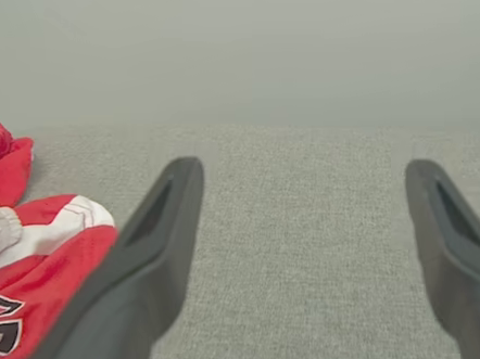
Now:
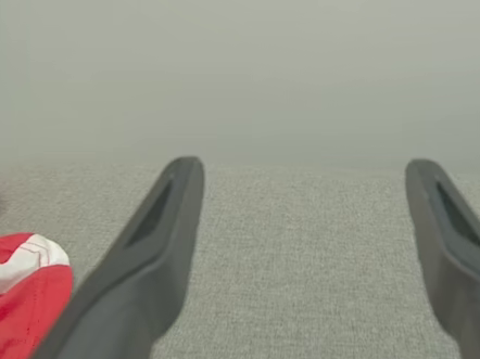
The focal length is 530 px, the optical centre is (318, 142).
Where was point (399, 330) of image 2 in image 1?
hidden
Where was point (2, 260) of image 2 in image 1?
[47, 221]
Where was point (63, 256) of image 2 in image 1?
[107, 217]
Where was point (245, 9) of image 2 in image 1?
out of view
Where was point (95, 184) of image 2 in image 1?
[134, 147]
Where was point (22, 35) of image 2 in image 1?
[53, 2]
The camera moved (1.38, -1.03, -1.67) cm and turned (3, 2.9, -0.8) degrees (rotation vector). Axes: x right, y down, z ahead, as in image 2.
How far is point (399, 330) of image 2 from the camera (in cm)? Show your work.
Match in image 1: hidden, so can't triangulate
Depth by eye ≈ 27.5 cm
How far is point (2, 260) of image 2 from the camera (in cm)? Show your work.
Match in image 1: (47, 221)
Lens distortion: small
With the camera's turn undone = (47, 221) rotated by (-3, -2.9, 0.8) degrees = (8, 248)
Parallax in y = 248 - 260 = -12 px
Pixels from centre = 248 - 142 = 106 px
Depth = (focal length * move down - pixels from centre * move ahead) / parallax = (530 * (-1.03) - 106 * (-1.67)) / (-12) = (-545.9 - (-177.02)) / (-12) = -368.88 / (-12) = 30.7 cm
